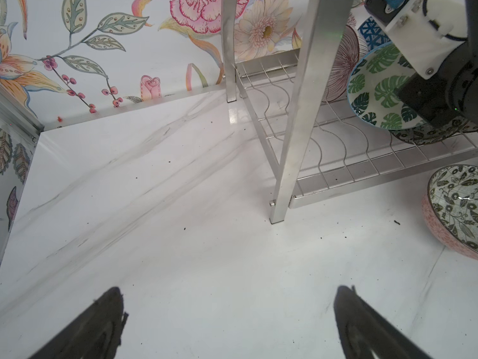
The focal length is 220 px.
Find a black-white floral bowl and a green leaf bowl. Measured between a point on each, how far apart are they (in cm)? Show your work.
Black-white floral bowl: pixel (467, 194), depth ≈ 29.7 cm
Green leaf bowl: pixel (382, 71), depth ≈ 31.0 cm
Gap in the image plane ≈ 19.8 cm
Depth gap = 31.0 − 29.7 = 1.3 cm
Total distance = √(gap in the image plane² + depth gap²) = √(19.8² + 1.3²) = 19.8 cm
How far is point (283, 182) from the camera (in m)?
0.23
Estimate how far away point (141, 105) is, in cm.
50.6
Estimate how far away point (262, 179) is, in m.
0.36
